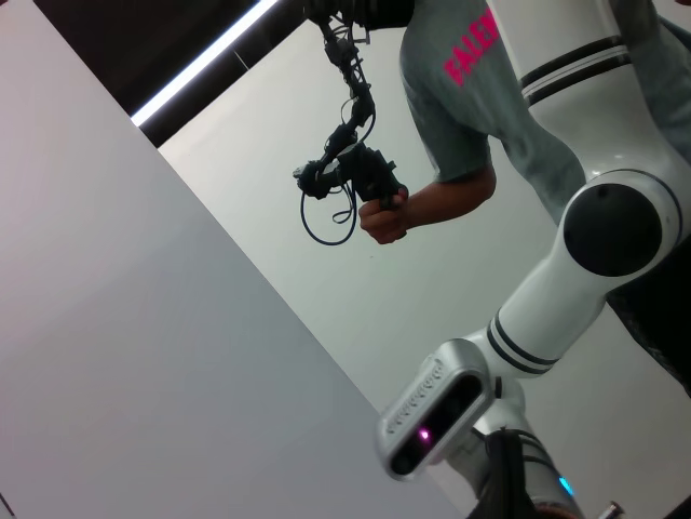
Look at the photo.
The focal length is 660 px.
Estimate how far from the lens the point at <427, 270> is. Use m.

2.580

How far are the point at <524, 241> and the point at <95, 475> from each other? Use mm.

2085

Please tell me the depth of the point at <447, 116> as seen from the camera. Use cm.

122.7

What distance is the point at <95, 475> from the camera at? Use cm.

77.6

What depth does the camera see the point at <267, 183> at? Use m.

2.856

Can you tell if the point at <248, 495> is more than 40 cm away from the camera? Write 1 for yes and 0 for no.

1

